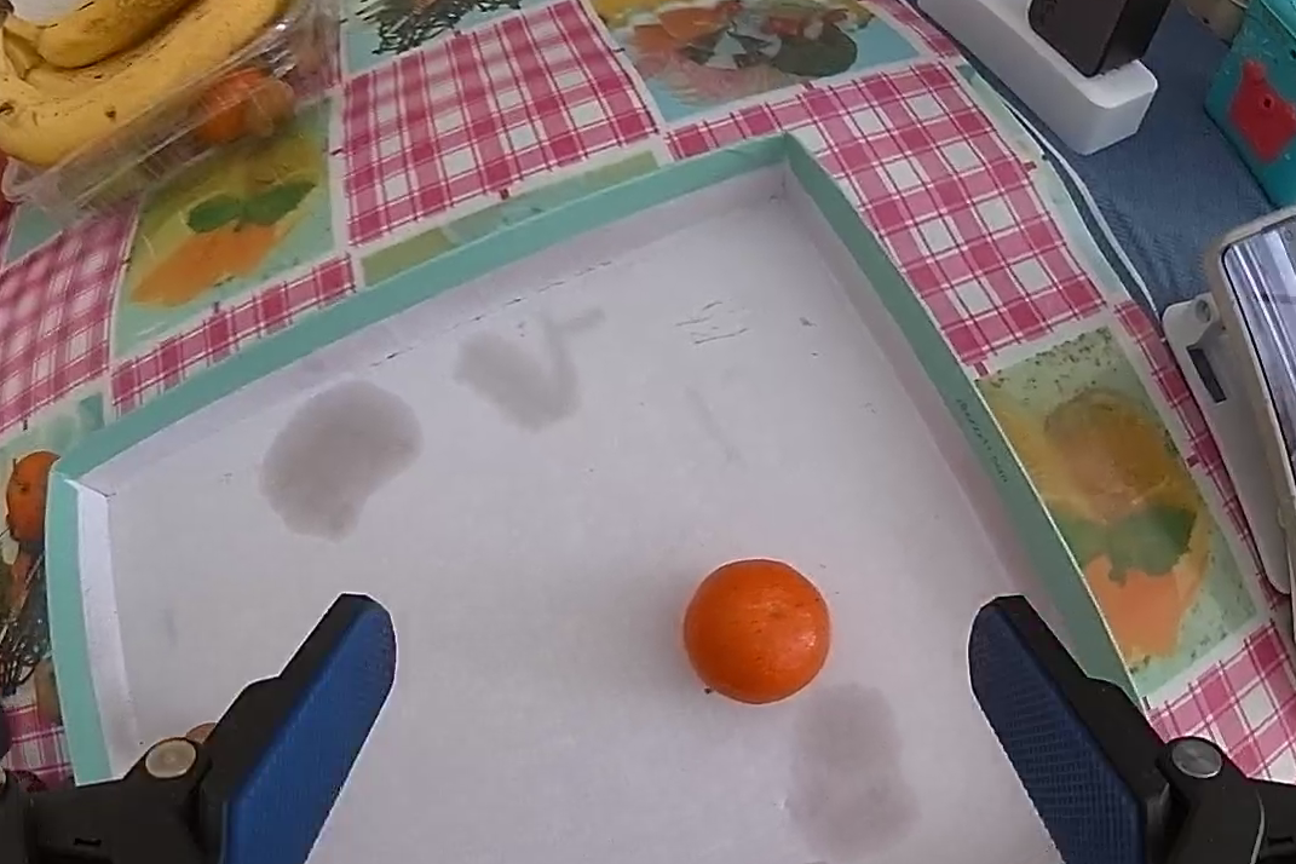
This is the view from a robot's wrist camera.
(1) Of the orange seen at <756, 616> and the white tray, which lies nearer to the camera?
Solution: the orange
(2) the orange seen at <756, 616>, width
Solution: 3.5 cm
